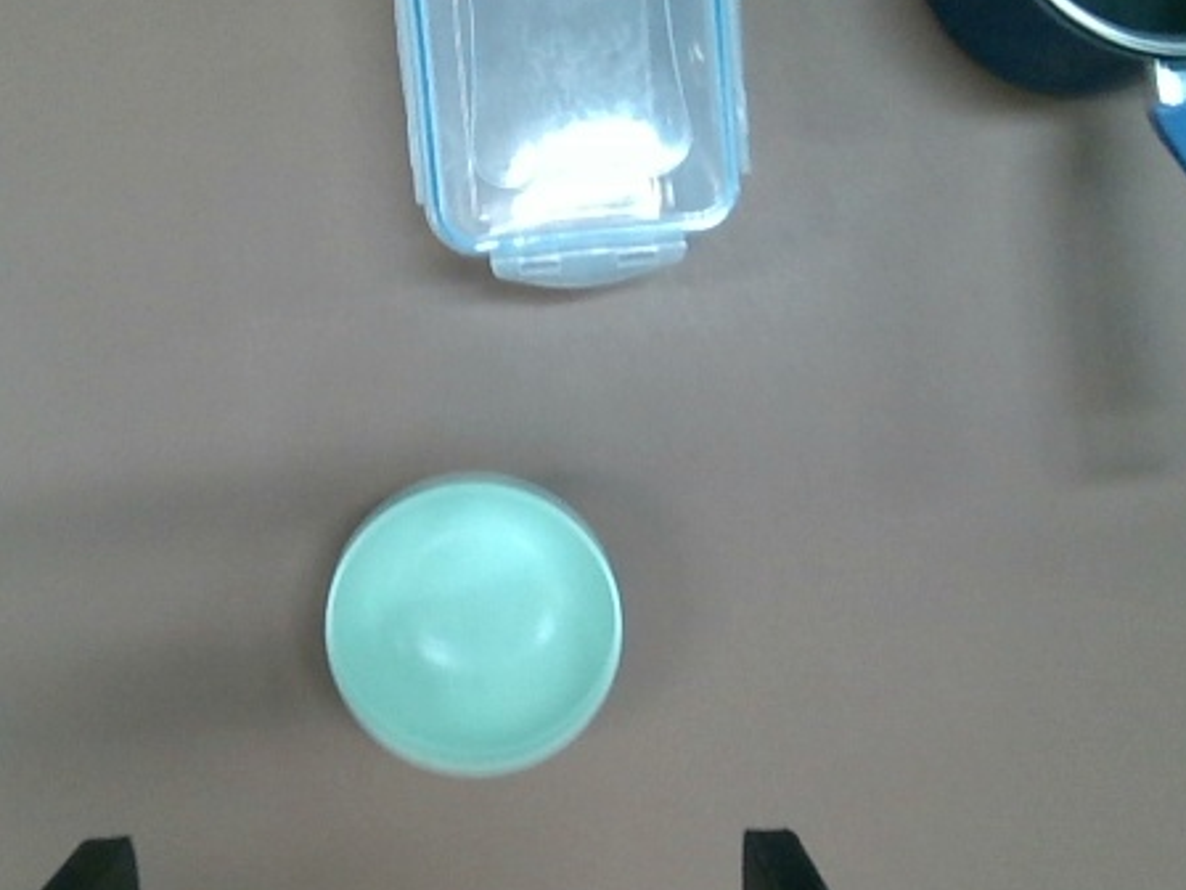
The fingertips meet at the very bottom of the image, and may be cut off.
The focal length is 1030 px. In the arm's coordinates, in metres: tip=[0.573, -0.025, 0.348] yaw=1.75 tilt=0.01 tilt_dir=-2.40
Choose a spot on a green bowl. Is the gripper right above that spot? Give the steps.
Green bowl: at (477, 599)
Going straight down, the gripper lands at: (483, 528)
Offset right in the image ≈ -0.003 m
Offset up in the image ≈ -0.036 m
Image right, in the arm's axes = (cos(yaw), sin(yaw)) = (cos(1.75), sin(1.75)) = (-0.178, 0.984)
Image up, in the arm's axes = (-sin(yaw), cos(yaw)) = (-0.984, -0.178)
Move = offset right · image right + offset up · image up = -0.003 · (-0.178, 0.984) + (-0.036) · (-0.984, -0.178) = (0.036, 0.003) m
New position = tip + move = (0.573, -0.025) + (0.036, 0.003) = (0.609, -0.022) m
Length of the move = √(0.036² + 0.003²) = 0.036 m
Lined up (within 0.02 m)? 0.036 ≥ 0.02, so no
